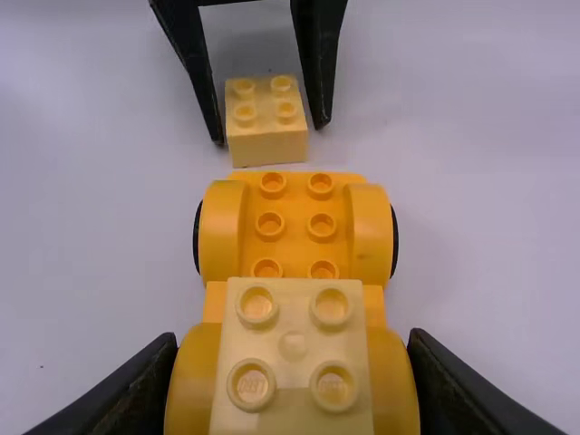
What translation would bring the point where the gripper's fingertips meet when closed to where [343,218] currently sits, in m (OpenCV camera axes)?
(0.015, -0.036, 0.016)

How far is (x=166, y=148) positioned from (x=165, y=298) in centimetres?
7.0

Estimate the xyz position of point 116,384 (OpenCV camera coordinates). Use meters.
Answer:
(-0.033, 0.030, 0.066)

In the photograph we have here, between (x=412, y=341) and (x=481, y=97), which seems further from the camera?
(x=481, y=97)

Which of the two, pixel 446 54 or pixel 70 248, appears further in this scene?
pixel 446 54

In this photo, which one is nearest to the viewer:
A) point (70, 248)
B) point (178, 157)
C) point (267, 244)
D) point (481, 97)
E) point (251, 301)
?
point (251, 301)

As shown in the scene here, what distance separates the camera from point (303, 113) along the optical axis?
0.144 m

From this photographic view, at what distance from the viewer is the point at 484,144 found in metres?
0.158

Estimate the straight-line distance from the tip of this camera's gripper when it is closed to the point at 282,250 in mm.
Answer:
29

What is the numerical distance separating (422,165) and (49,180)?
157 millimetres

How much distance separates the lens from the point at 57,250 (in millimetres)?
130

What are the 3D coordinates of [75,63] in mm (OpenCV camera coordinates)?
(-116, -85, 189)

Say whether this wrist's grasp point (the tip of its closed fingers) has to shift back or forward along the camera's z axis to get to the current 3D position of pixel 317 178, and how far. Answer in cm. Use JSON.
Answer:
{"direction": "forward", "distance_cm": 2.4}

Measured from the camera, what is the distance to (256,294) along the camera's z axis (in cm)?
8.2

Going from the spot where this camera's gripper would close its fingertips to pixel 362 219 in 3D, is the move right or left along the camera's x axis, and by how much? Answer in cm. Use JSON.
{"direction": "right", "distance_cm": 2.0}

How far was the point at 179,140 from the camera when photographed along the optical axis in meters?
0.159

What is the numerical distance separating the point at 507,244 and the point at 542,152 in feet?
0.180

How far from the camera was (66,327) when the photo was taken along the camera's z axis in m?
0.115

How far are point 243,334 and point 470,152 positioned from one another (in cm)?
13.1

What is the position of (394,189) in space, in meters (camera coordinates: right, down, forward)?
(0.042, -0.013, 0.144)

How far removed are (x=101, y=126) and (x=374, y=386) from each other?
15.9cm

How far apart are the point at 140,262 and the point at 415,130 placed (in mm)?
129

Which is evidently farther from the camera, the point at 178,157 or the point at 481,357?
the point at 178,157

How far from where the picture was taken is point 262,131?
0.456ft

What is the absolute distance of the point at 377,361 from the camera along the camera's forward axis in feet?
0.262

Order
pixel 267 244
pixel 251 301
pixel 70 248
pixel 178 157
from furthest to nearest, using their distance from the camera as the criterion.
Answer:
pixel 178 157 → pixel 70 248 → pixel 267 244 → pixel 251 301

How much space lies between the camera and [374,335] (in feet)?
0.283
